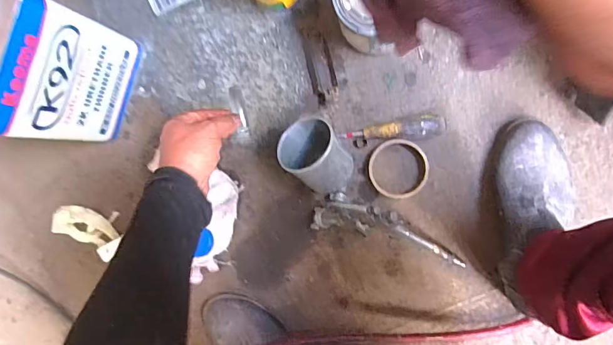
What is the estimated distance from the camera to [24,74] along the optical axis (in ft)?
1.570

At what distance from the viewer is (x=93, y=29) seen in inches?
21.96

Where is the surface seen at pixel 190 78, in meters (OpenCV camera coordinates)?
(-0.183, -0.149, 0.678)

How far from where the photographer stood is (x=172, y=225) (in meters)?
0.381

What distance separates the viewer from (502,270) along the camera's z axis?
56.0cm

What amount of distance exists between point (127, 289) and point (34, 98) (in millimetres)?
301

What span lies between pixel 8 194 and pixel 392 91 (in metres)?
0.661

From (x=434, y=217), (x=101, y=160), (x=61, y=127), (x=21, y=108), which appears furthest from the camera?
(x=101, y=160)

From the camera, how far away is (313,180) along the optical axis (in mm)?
552

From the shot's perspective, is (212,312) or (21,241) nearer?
(212,312)

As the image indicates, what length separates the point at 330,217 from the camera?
62.2 centimetres

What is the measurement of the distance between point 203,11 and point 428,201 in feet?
1.482

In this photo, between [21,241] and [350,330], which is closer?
[350,330]

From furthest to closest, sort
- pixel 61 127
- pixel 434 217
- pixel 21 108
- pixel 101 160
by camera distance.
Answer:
pixel 101 160, pixel 434 217, pixel 61 127, pixel 21 108

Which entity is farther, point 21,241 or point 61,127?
point 21,241

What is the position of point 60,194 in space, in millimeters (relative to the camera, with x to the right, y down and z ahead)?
(-419, 37, 731)

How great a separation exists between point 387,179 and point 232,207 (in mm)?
240

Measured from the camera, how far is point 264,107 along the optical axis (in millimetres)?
663

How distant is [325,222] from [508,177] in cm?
25.8

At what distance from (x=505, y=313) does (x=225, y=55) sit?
0.568 metres

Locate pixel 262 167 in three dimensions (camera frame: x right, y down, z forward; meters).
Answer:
(-0.069, -0.007, 0.666)

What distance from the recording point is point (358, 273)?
65.3 cm

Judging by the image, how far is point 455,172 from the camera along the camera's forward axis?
0.624 metres
